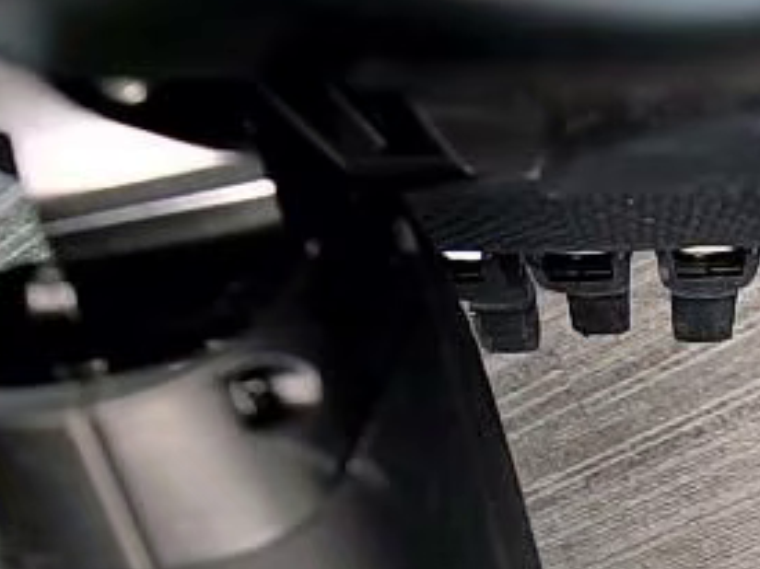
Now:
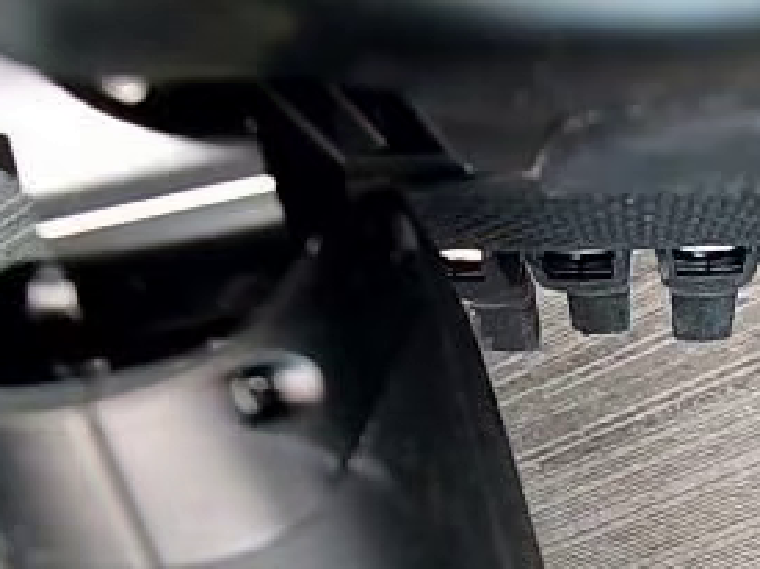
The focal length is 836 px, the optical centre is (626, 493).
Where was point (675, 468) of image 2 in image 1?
[725, 478]
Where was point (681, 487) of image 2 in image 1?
[732, 498]
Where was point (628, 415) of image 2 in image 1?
[675, 427]
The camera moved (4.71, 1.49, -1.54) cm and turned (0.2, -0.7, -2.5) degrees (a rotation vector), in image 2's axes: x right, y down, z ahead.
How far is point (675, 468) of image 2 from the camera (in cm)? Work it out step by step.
In image 1: (725, 478)
Lens distortion: small
With the camera's turn undone = (725, 478) rotated by (-0.2, 0.7, 2.5) degrees = (736, 485)
Shift in x = 736 - 675 = 61 px
Pixels from centre = 736 - 626 = 110 px
Depth = (focal length * move right - pixels from centre * move ahead) / shift = (836 * 4.71 - 110 * (-1.54)) / 61 = (3937.56 - (-169.4)) / 61 = 4106.96 / 61 = 67.3 cm
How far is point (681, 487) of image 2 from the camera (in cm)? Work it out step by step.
In image 1: (732, 498)
Lens distortion: small
With the camera's turn undone = (732, 498) rotated by (-0.2, 0.7, 2.5) degrees = (742, 506)
Shift in x = 742 - 681 = 61 px
Pixels from centre = 742 - 626 = 116 px
Depth = (focal length * move right - pixels from centre * move ahead) / shift = (836 * 4.71 - 116 * (-1.54)) / 61 = (3937.56 - (-178.64)) / 61 = 4116.2 / 61 = 67.5 cm
